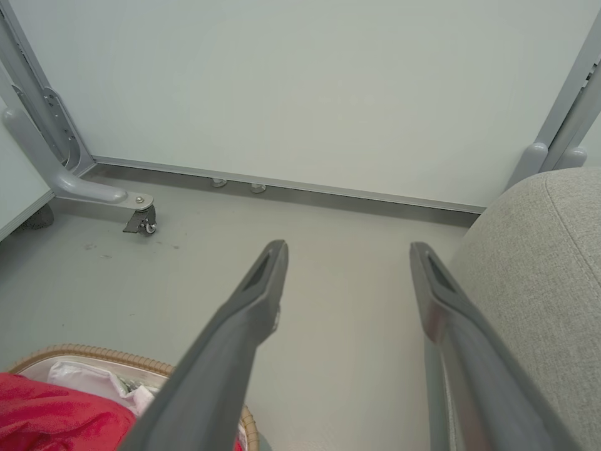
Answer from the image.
**Which one is closer to the lens, the spot at <135, 277> or the spot at <533, 248>, in this image? Answer in JSON.**
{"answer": "spot at <533, 248>"}

**Is the camera closer to the spot at <541, 303> than to the spot at <34, 286>? Answer in JSON.**
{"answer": true}

**please estimate depth for the spot at <176, 108>
Report lengths in metres. Answer in JSON.**
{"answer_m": 0.623}

